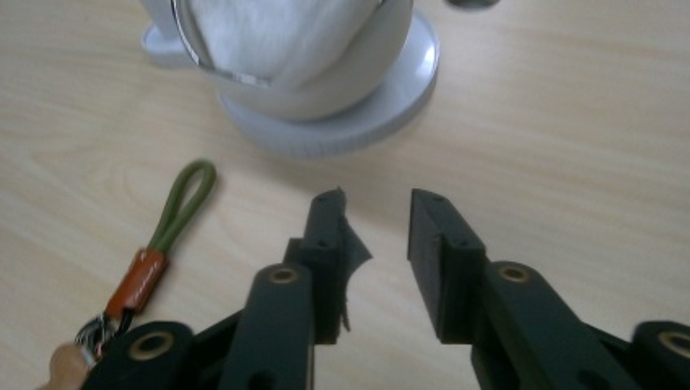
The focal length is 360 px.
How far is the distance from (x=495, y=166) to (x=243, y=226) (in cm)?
15.7

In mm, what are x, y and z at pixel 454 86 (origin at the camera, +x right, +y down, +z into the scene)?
(77, -76, 247)

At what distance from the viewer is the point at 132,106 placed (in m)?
0.28

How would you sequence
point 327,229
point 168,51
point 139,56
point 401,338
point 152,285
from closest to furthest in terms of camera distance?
1. point 327,229
2. point 401,338
3. point 152,285
4. point 168,51
5. point 139,56

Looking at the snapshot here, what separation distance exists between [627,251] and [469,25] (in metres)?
0.20

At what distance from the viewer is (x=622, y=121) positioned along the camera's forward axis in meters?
0.21

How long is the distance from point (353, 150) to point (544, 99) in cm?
13.0

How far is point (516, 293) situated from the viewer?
2.56 inches

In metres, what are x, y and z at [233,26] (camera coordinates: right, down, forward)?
(-0.054, -0.083, 0.173)

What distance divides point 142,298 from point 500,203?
0.675 feet

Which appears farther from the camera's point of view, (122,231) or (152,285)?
(122,231)

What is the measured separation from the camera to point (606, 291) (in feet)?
0.56

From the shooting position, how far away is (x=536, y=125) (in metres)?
0.22

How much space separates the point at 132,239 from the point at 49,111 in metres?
0.17

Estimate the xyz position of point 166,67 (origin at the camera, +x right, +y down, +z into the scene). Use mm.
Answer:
(-153, -110, 303)

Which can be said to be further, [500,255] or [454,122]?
[454,122]

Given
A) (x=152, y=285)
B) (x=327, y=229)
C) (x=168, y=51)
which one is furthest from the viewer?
(x=168, y=51)

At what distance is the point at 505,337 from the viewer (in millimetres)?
61

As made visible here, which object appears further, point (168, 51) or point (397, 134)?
point (168, 51)

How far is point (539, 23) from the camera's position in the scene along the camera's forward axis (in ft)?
0.89

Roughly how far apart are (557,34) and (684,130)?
107 mm

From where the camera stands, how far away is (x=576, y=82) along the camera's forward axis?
0.772ft

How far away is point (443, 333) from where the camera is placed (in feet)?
0.26
